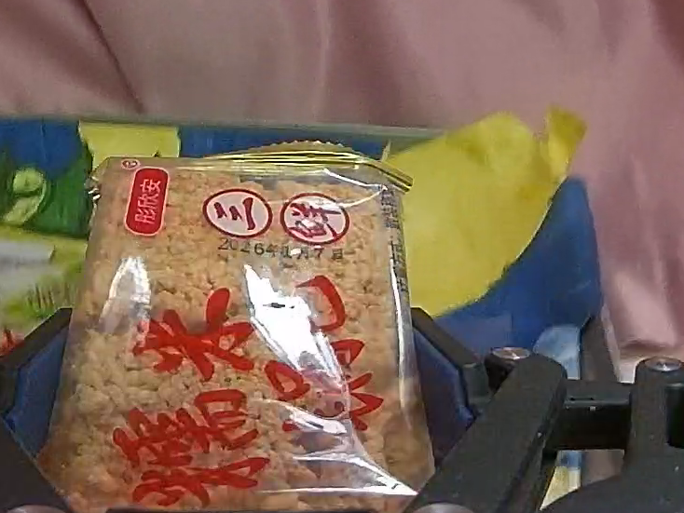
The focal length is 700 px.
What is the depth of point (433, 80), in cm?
32.9
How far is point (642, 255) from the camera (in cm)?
25.3
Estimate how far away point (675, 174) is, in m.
0.266
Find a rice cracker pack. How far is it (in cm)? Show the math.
Pixel: (248, 343)
Edge pixels: (70, 328), (410, 336)
Apparent size = sqrt((410 - 70)^2 + (336 - 328)^2) = 340 px
Actual size ≈ 6.3 cm
Distance from the camera = focal length * actual size / apparent size = 700 * 6.3 / 340 = 13.0 cm
